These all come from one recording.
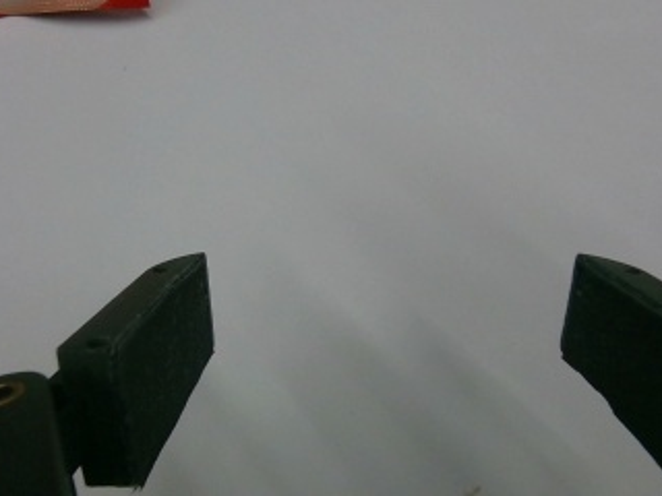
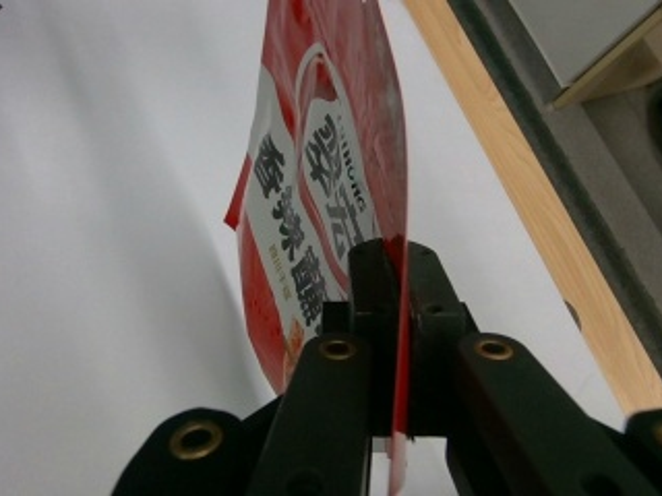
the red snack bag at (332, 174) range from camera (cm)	14
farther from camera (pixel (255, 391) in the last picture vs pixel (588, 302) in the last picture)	pixel (588, 302) in the last picture
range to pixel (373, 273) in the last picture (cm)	9
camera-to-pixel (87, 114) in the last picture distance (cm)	35
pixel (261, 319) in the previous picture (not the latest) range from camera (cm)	13
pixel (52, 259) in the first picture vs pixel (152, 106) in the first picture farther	pixel (152, 106) in the first picture
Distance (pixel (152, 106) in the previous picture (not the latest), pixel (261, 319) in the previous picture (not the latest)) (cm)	10
